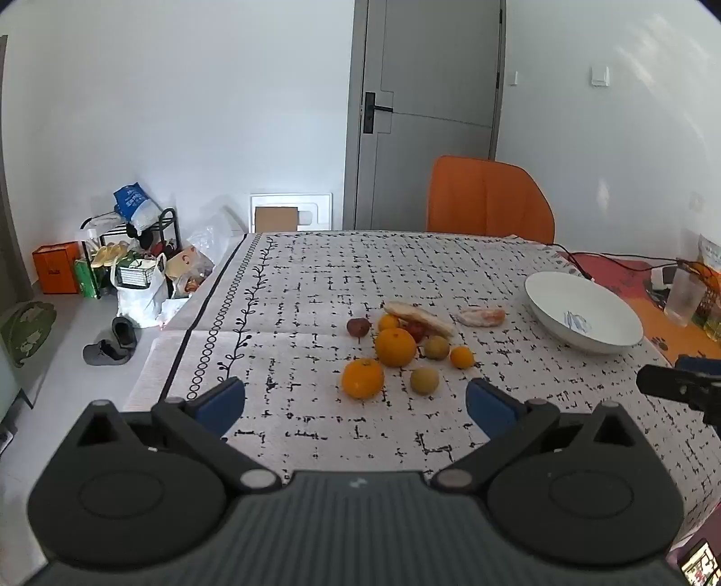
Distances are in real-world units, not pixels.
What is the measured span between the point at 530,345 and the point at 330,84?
167.4cm

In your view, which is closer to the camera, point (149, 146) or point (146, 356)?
point (146, 356)

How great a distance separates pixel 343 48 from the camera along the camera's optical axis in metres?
1.394

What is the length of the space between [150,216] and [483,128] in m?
1.965

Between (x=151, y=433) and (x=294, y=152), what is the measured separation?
182.6 cm

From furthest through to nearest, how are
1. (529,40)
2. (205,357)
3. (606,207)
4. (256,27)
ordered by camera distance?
(256,27) → (529,40) → (606,207) → (205,357)

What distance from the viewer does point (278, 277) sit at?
496 mm

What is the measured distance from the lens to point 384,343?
335 millimetres

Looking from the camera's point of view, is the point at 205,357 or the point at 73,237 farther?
the point at 73,237

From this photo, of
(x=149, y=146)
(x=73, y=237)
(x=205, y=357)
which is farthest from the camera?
(x=73, y=237)

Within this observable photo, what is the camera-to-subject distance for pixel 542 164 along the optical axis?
1.323 meters

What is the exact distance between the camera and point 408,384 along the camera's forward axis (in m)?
0.322

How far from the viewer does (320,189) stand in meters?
1.793

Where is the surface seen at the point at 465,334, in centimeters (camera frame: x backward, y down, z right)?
(-39.7, 4.1, 13.2)

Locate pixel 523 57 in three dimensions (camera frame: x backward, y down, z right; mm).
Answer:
(-1266, -1291, 880)

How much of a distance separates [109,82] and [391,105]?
1.709 m

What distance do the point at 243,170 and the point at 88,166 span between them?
43.08 inches

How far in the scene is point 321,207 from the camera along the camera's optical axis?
181.9 cm

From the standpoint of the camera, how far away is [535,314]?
17.50 inches

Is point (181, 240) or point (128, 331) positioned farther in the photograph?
point (181, 240)

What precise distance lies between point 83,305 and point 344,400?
222.3 centimetres

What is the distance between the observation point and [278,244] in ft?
1.996

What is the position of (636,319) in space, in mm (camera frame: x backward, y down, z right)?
(-380, 29, 424)
